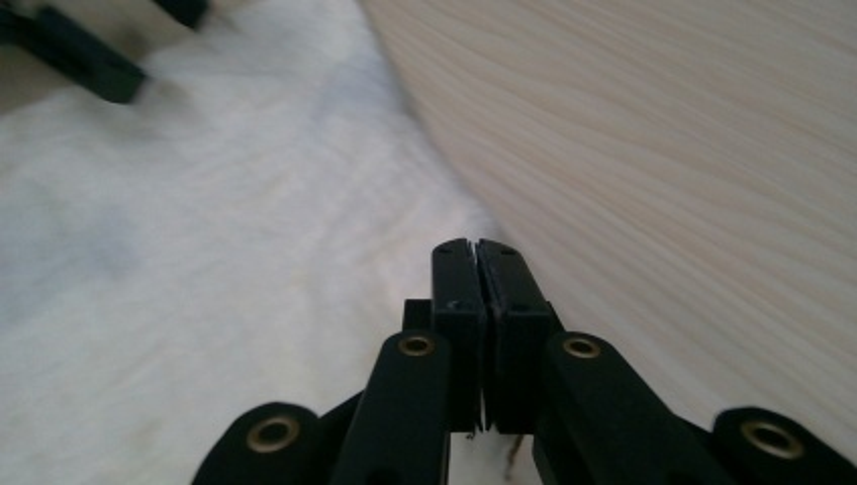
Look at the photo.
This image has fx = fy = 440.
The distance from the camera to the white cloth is 172 millimeters.
